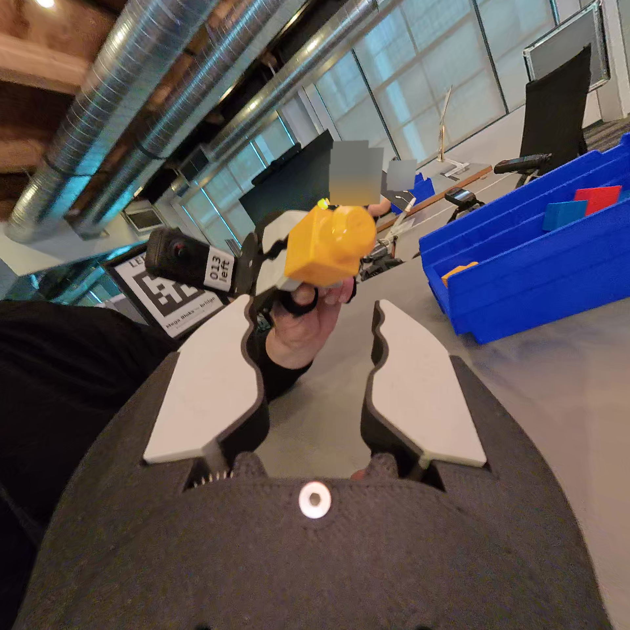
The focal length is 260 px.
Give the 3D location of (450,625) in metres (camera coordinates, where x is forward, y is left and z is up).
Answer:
(0.037, -0.019, -0.044)

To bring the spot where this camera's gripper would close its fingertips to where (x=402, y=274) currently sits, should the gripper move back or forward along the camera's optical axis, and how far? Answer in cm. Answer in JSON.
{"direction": "forward", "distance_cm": 51.7}

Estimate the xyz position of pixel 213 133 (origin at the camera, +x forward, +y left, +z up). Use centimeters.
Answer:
(450.8, 173.2, 309.8)

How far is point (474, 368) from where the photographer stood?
0.290m

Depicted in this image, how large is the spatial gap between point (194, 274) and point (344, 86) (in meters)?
5.336

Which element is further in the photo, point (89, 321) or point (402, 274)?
point (402, 274)

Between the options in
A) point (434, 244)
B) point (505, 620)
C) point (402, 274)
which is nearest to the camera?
point (505, 620)

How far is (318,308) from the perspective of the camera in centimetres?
29.0

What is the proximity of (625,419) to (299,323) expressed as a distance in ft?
0.827

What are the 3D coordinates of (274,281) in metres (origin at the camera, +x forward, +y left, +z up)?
(0.202, 0.031, 0.026)

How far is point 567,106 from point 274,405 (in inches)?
50.02

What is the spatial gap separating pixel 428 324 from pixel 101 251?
5525 mm

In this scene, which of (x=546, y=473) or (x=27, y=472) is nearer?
(x=546, y=473)

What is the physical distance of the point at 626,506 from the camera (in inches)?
5.85

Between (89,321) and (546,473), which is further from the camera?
(89,321)

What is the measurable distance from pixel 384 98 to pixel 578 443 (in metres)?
5.342

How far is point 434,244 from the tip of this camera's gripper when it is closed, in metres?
0.389

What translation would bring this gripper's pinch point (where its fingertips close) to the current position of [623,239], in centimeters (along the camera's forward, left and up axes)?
(8.8, -27.2, 5.9)

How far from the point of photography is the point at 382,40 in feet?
12.592

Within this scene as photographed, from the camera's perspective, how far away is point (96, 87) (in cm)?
239.5

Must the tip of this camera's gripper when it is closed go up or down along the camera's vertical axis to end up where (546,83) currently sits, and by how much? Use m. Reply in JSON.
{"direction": "up", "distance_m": 0.826}

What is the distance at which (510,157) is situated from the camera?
395.8cm

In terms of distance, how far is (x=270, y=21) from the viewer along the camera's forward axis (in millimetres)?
2540

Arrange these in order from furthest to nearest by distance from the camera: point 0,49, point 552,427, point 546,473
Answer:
point 0,49 → point 552,427 → point 546,473

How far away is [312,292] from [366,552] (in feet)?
0.599

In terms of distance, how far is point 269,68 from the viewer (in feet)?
12.969

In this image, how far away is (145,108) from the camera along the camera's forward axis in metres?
3.311
